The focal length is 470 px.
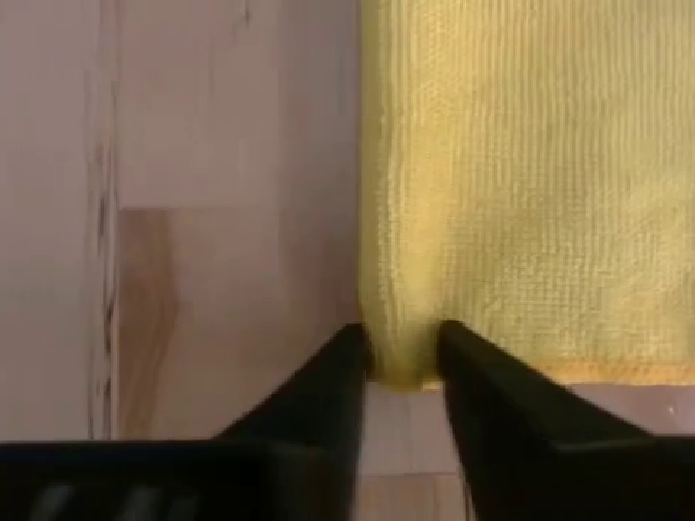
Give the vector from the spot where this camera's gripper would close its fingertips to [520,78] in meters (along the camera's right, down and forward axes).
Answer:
(0.026, -0.062, 0.000)

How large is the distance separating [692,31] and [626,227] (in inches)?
2.01

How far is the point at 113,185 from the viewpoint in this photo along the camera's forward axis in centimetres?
10.3

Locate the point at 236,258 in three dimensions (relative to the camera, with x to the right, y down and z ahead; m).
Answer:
(-0.024, 0.000, 0.105)

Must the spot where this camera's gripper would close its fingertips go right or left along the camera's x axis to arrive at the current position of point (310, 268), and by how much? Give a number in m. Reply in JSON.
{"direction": "left", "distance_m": 0.023}

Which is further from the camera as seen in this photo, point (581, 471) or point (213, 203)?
point (213, 203)

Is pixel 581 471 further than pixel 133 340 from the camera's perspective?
No

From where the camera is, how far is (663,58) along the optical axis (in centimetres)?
11.0

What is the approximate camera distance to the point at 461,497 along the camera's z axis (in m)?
0.108

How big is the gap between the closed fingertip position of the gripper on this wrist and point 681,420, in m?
0.071

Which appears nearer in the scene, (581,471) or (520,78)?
(581,471)

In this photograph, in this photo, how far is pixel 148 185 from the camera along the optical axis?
0.104 meters

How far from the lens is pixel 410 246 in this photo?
0.336 ft

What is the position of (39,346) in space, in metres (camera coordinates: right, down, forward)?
(-0.066, 0.018, 0.102)

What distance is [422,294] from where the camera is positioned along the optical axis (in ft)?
0.338

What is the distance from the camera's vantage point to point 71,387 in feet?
0.335

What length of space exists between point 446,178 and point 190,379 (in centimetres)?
7.3

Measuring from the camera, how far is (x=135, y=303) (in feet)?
0.338

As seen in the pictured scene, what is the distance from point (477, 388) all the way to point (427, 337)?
24 mm

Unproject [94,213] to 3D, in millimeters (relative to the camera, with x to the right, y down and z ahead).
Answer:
(-54, -10, 103)

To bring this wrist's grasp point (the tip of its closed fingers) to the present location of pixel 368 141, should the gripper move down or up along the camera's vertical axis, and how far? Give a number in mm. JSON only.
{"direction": "up", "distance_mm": 45}

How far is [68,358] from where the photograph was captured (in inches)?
4.02

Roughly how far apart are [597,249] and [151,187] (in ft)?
0.336

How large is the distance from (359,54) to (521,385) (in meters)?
0.078
